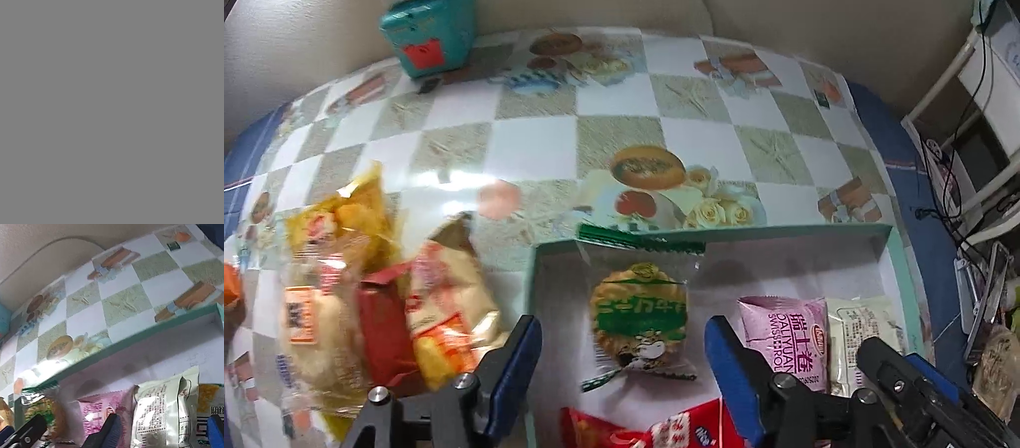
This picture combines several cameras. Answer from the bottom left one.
As for the spot at pixel [78, 248] and the cream packet seen at [162, 427], the farther away is the spot at pixel [78, 248].
The spot at pixel [172, 336] lies at roughly 0.189 m from the camera.
Measured from the camera, the spot at pixel [92, 287] is 0.313 m away.
The camera's distance to the spot at pixel [210, 377] comes out to 0.156 m.
The offset in depth of the spot at pixel [121, 269] relative to the spot at pixel [19, 422] is 0.099 m.
The spot at pixel [141, 310] appears at a camera distance of 0.237 m.
